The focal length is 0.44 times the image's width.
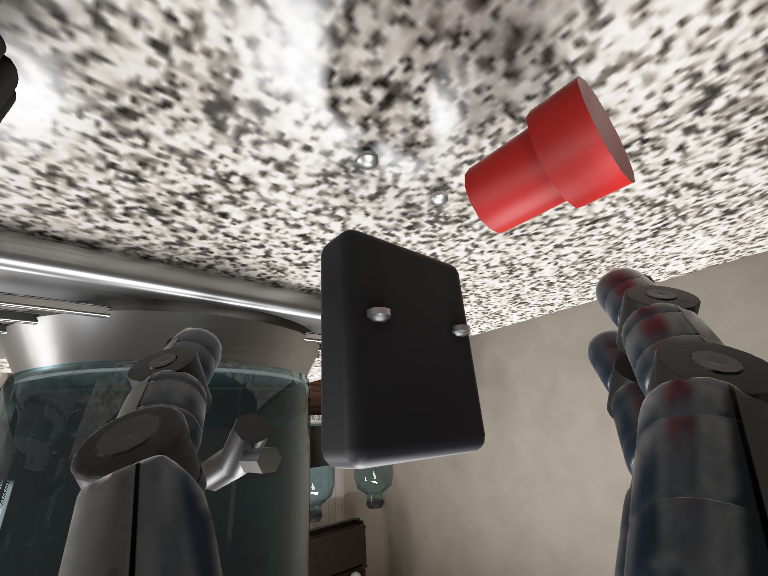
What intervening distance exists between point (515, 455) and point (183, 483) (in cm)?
411.1

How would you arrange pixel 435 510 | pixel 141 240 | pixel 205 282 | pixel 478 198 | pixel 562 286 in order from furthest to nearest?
pixel 435 510 > pixel 562 286 > pixel 205 282 > pixel 141 240 > pixel 478 198

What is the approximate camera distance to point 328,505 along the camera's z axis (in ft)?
13.920

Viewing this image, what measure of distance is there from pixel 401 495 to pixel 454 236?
5111 millimetres

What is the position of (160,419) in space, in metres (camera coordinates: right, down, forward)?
(-0.050, 0.029, 0.079)

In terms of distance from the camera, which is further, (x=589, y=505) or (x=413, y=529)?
(x=413, y=529)

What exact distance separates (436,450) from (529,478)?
3961 millimetres

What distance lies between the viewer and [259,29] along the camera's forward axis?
13.7cm

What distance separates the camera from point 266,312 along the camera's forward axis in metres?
0.356

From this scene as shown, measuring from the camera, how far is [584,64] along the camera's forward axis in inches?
6.29

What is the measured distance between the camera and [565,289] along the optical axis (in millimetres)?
438

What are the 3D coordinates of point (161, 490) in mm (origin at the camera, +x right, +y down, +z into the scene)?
(-39, 36, 62)

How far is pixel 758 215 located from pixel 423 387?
0.343m

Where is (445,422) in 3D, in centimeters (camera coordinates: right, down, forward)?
(3.0, 6.5, 17.0)

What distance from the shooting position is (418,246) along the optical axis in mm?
308

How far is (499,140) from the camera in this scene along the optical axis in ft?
0.653

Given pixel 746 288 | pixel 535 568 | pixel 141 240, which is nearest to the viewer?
pixel 141 240

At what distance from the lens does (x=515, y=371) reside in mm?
3747

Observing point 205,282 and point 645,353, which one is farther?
point 205,282

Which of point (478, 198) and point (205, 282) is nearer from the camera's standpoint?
point (478, 198)

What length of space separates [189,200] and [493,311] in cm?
40.3

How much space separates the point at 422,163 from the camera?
212 millimetres

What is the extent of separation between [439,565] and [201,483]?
5016 mm
